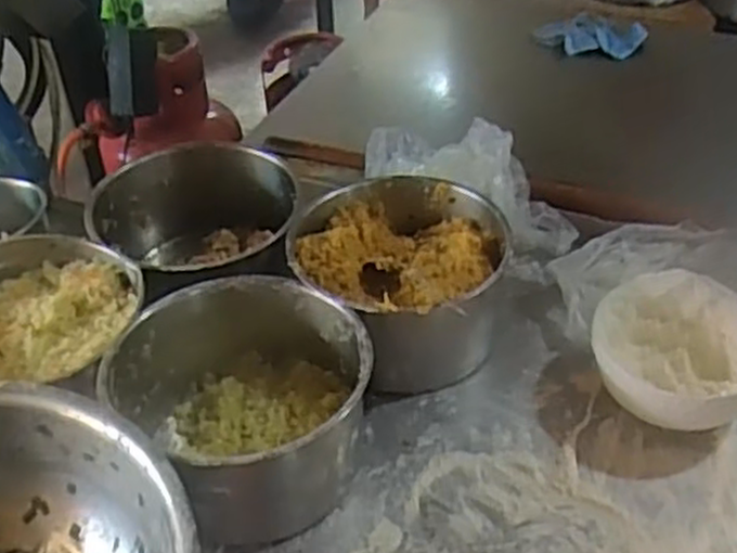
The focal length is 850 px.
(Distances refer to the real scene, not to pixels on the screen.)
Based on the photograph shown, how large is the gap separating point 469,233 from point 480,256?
0.05 meters

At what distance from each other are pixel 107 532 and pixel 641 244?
622 mm

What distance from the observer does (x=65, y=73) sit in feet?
5.97

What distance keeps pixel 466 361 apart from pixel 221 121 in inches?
43.78

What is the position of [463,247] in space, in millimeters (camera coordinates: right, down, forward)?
(95, -29, 846)

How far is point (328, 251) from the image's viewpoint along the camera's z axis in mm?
828

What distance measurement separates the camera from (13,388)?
2.201 feet

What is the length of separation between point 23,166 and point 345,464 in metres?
0.65

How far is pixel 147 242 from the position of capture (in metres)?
0.97

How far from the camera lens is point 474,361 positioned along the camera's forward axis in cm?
84.3

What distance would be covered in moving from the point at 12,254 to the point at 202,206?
0.22 m

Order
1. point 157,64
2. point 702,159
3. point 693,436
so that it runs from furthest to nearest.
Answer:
point 702,159
point 157,64
point 693,436

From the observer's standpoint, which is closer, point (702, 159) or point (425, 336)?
point (425, 336)

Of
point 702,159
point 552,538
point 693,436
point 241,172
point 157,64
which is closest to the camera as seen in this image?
point 552,538

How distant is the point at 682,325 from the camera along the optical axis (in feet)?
2.67

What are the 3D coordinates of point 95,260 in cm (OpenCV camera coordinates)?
(-26.1, -1.5, 83.0)

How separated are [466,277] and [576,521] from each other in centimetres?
24.6

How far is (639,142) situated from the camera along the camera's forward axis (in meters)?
2.49

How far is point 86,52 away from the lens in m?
1.82

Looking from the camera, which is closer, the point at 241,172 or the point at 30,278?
the point at 30,278

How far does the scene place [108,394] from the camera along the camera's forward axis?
2.257ft

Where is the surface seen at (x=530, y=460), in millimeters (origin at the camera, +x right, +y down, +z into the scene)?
(144, 163, 752)

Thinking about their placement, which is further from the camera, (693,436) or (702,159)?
(702,159)
